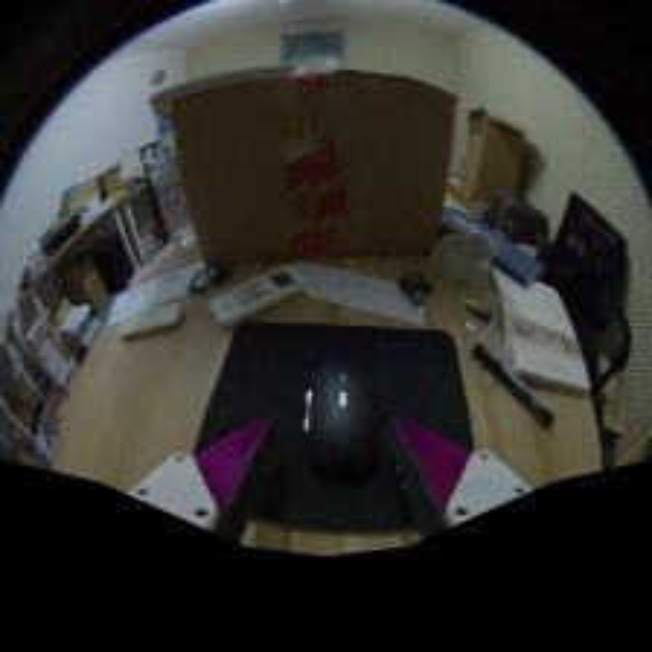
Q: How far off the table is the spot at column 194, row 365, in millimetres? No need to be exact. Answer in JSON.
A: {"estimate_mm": 0}
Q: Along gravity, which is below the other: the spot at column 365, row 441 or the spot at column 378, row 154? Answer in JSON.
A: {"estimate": "spot at column 365, row 441"}
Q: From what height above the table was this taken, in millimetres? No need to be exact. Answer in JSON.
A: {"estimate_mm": 221}
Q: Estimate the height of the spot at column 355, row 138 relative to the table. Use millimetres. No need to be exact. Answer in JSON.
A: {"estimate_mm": 200}
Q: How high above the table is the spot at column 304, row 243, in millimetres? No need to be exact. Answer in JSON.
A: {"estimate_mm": 35}
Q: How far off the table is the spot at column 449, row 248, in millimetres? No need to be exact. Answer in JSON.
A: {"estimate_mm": 48}
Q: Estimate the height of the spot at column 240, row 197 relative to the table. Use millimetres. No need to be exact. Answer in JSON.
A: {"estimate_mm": 123}
